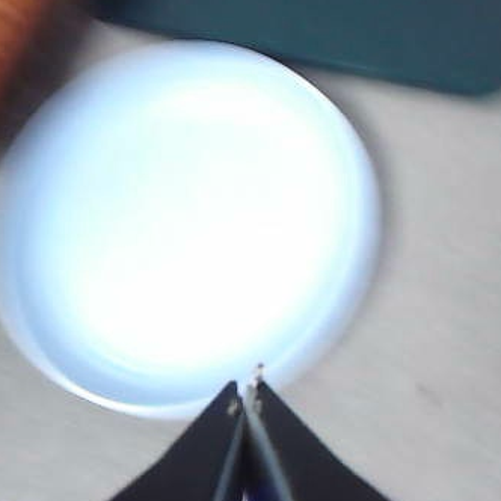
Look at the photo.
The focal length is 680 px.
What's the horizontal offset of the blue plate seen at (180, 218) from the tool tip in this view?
3.7 centimetres to the left
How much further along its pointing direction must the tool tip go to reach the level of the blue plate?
approx. 25.5 centimetres
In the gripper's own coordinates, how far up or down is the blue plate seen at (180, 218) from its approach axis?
3.8 centimetres down
